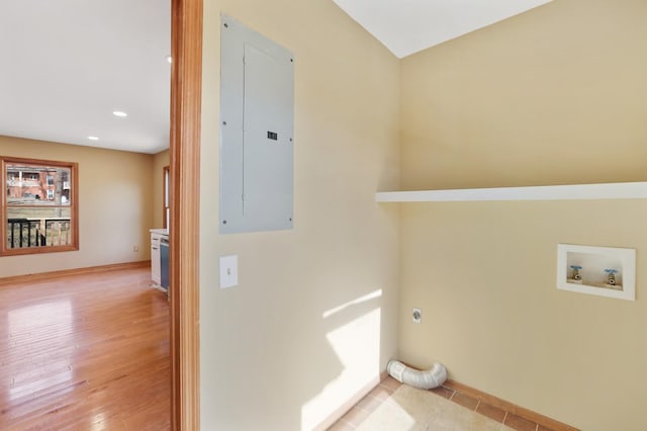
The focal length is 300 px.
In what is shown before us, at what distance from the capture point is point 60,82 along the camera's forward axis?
286 cm

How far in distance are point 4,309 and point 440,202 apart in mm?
5273

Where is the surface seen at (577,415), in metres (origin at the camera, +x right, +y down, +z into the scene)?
(1.41, 1.11, 1.65)

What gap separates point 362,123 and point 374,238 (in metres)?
0.76

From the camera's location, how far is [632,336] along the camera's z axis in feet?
4.93

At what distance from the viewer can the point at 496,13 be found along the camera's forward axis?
180 cm

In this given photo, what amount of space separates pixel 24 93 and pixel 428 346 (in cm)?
460

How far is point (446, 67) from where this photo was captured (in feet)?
6.89

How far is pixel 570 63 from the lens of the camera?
1.65 meters

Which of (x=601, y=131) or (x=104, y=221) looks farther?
(x=104, y=221)

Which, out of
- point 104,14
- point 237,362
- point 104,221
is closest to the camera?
point 237,362

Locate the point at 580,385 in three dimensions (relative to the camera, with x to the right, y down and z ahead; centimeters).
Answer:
(142, 94, 164)

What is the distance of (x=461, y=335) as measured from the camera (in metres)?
2.04

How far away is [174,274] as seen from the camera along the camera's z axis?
3.57ft

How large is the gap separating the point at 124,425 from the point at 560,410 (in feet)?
8.41

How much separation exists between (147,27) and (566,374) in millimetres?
3400

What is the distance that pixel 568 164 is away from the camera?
1666mm

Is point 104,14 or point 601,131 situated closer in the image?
point 601,131

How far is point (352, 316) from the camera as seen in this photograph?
1865 millimetres

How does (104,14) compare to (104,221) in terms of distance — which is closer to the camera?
(104,14)

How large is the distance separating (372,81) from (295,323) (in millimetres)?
1604

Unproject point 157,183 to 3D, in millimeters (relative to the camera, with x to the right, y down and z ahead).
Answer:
(-3693, -707, 6609)

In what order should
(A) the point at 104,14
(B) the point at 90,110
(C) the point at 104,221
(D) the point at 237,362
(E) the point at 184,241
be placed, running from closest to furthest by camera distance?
(E) the point at 184,241 < (D) the point at 237,362 < (A) the point at 104,14 < (B) the point at 90,110 < (C) the point at 104,221
